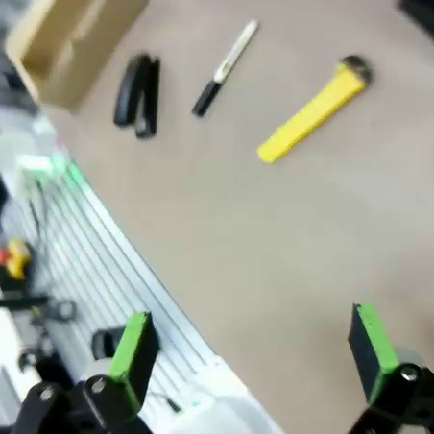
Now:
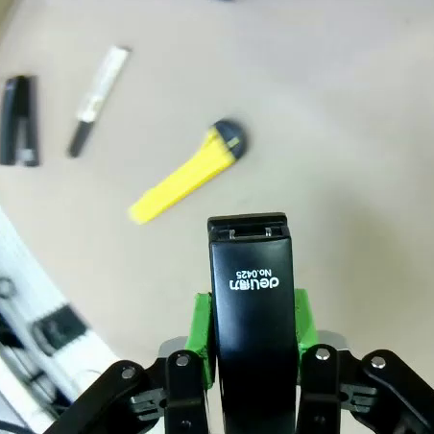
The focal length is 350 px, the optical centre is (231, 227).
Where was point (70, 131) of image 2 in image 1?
[194, 94]
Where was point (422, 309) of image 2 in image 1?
out of view
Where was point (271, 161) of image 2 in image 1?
[394, 88]
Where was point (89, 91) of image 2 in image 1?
[218, 59]
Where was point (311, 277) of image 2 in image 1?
out of view
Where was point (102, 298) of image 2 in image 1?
[207, 261]
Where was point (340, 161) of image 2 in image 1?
out of view
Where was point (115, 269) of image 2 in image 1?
[230, 221]
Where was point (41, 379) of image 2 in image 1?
hidden
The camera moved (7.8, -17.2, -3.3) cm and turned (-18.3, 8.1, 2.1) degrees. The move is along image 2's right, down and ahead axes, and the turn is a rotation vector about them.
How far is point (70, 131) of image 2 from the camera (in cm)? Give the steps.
Same point in image 1: (194, 94)
Lens distortion: too large to triangulate
Depth by eye ≈ 36.3 cm
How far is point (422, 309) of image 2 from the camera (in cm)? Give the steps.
Same point in image 1: out of view, so can't triangulate
Depth by eye ≈ 26.6 cm
